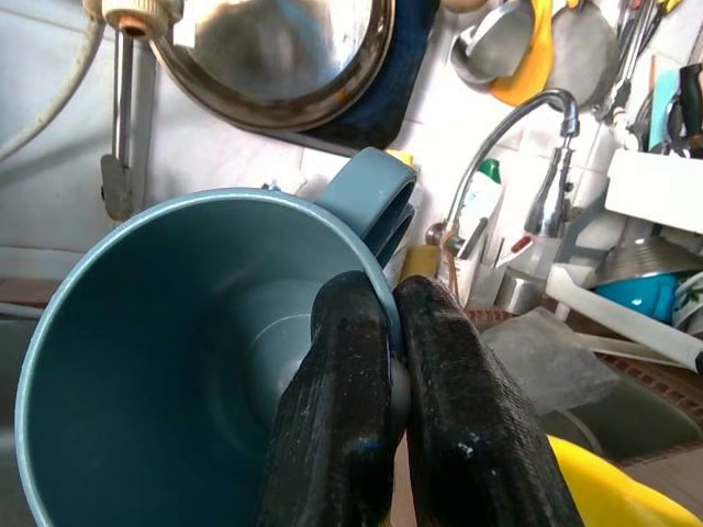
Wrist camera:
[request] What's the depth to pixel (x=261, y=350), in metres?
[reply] Looks like 0.160 metres.
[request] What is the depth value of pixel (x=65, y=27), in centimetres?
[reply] Around 43.4 centimetres.
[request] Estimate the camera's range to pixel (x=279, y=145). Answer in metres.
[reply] 0.569 metres, roughly.
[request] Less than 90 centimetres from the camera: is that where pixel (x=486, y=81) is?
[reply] Yes.
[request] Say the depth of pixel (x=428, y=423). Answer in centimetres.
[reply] Somewhere near 6.0 centimetres.
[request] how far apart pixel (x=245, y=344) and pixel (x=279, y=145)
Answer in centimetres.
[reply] Roughly 45.1 centimetres in a straight line.
